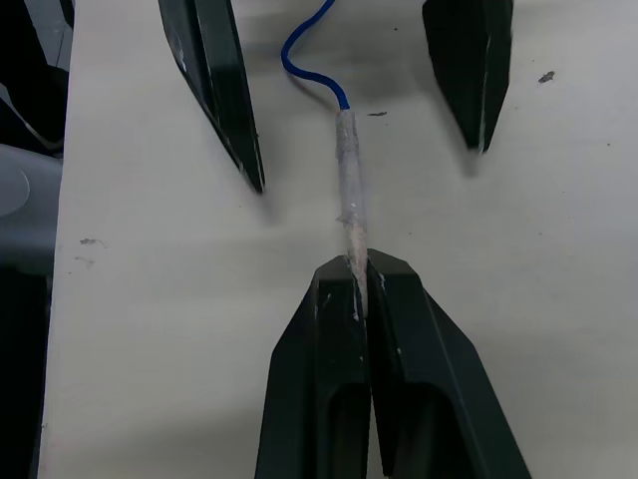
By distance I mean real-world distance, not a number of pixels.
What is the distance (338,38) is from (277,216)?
75 mm

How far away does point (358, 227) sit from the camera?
10.8cm

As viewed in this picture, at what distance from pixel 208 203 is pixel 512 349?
9.3 centimetres

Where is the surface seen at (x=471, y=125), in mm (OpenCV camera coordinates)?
(44, -32, 113)

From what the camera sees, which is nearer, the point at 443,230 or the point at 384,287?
the point at 384,287

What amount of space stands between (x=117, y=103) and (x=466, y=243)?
12.4cm

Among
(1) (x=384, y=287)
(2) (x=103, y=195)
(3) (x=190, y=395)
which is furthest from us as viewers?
(2) (x=103, y=195)

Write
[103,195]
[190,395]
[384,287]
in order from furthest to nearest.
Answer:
[103,195], [190,395], [384,287]

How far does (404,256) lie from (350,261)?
1.9 centimetres

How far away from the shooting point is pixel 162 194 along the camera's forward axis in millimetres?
119

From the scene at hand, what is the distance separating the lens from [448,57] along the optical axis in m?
0.12

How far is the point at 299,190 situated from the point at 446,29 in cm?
6.5

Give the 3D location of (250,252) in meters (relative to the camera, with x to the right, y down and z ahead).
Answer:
(-0.019, 0.005, 0.111)

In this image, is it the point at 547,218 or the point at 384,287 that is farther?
the point at 547,218

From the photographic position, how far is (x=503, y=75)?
10.4cm

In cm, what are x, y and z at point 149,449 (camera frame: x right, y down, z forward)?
(-4.1, 5.1, 9.2)

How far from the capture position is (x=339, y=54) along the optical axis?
140 mm

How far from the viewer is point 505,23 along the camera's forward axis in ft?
0.33

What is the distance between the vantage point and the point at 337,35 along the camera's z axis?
0.14 meters

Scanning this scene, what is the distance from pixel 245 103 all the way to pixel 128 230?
0.05 m

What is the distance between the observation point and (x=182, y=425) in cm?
9.4

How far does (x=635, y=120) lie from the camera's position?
0.13m

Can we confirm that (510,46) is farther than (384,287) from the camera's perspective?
Yes
